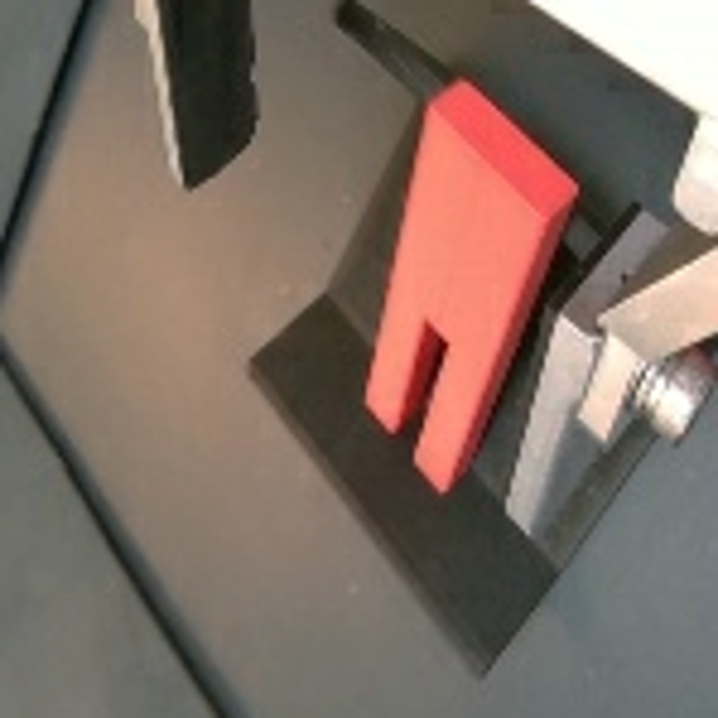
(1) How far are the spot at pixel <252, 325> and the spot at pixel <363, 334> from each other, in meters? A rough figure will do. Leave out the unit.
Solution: 0.06
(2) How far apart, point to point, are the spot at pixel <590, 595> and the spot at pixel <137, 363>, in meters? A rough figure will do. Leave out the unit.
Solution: 0.22
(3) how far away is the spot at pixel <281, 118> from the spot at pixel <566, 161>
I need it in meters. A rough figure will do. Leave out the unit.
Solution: 0.12
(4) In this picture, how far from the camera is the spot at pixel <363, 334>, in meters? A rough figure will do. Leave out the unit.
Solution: 0.29
